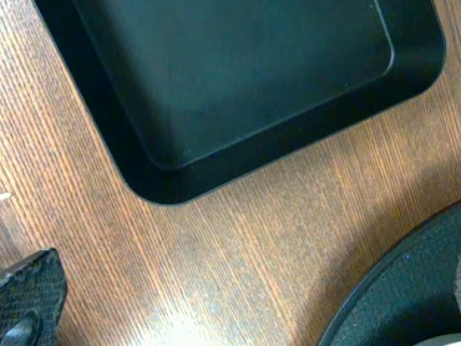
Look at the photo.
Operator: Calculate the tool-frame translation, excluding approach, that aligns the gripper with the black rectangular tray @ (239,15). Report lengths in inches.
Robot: left: 0.6 inches, up: 1.0 inches
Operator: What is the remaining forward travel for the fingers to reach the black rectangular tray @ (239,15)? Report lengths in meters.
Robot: 0.174 meters
